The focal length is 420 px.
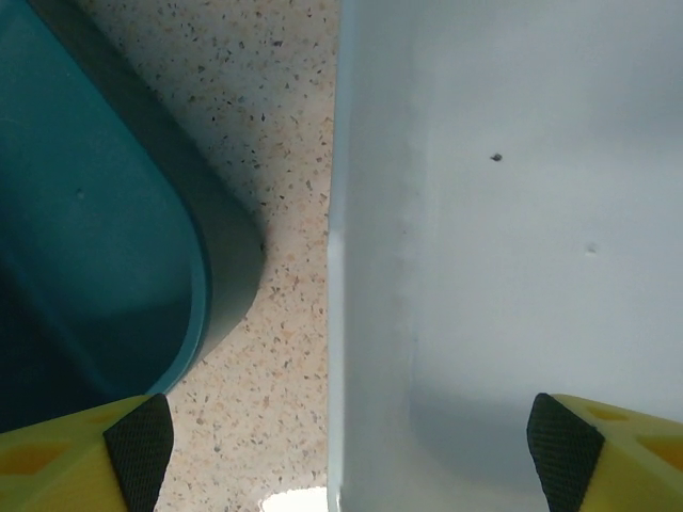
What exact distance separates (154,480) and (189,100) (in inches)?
6.70

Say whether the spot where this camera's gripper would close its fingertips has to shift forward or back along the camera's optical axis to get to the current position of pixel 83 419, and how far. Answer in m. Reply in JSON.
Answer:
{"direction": "back", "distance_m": 0.017}

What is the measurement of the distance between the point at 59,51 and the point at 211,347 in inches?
4.45

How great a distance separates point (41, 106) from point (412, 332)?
22.7 cm

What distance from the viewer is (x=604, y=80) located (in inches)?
5.87

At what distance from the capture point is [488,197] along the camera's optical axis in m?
0.165

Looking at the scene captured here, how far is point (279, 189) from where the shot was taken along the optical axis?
19.1 centimetres

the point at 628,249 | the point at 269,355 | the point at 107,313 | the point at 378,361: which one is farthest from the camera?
the point at 107,313

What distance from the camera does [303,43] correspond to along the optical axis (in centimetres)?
18.0

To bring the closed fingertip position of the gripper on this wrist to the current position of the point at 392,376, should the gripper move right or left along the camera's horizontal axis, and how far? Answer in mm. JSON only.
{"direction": "right", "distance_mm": 20}

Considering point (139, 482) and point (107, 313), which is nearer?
point (139, 482)

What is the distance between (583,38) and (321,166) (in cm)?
11.0

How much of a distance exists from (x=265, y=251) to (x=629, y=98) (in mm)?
157

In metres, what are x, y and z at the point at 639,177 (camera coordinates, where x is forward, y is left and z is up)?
(0.149, -0.107, 0.030)

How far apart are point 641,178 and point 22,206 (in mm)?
302

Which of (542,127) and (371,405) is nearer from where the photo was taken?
(542,127)

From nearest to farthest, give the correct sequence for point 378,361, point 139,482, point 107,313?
point 139,482 < point 378,361 < point 107,313

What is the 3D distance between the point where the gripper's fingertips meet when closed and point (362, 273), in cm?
8.7

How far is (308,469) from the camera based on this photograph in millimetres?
204

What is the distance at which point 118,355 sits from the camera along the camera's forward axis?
0.743ft

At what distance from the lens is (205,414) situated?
0.717 ft

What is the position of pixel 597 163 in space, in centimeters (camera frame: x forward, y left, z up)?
(15.3, -9.4, 3.6)

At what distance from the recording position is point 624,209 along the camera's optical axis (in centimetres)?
15.2

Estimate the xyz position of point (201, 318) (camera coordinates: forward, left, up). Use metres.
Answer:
(0.134, 0.046, -0.019)

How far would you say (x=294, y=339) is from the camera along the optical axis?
198 millimetres

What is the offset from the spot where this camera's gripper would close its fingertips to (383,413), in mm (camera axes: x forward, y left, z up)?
(92, -17, -33)

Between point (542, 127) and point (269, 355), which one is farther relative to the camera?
point (269, 355)
